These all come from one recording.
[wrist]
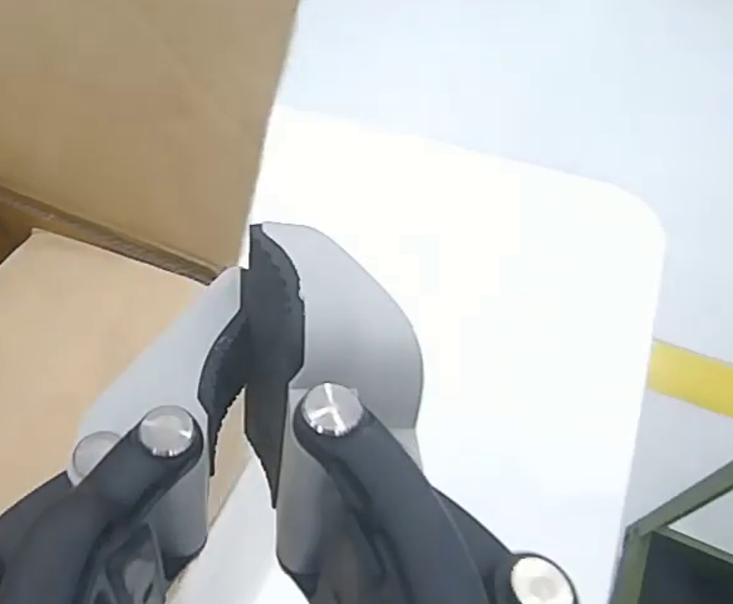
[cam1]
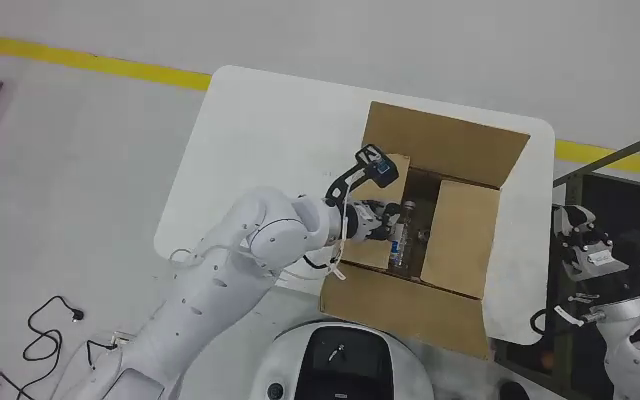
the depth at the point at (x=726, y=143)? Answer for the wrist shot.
The camera is 1.45 m from the point at (x=726, y=143).
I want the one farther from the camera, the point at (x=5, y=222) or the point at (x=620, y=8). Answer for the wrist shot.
That would be the point at (x=620, y=8).
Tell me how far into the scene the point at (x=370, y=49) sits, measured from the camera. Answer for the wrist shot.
I'd estimate 1.60 m.
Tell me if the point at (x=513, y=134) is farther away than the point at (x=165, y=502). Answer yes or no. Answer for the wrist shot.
Yes.
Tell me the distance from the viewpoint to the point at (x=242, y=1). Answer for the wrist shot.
Around 0.22 m.
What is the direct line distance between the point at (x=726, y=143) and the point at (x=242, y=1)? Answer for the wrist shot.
Roughly 1.51 m.
